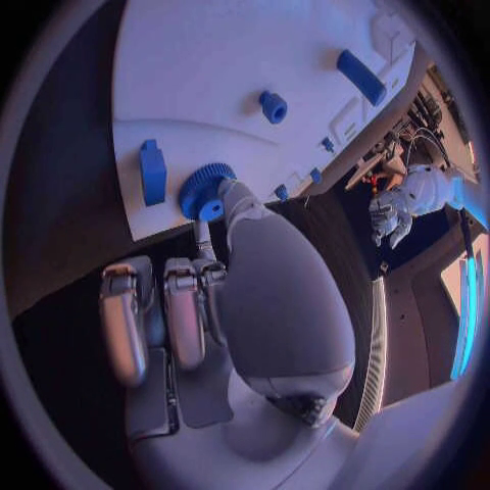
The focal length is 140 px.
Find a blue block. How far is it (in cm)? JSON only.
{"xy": [154, 172], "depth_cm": 5.4}
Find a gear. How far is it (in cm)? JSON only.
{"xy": [208, 190], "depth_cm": 11.2}
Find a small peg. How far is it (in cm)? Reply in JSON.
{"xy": [274, 107], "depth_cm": 5.8}
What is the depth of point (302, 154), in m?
0.179
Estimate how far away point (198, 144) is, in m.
0.084
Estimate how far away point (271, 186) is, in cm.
21.8
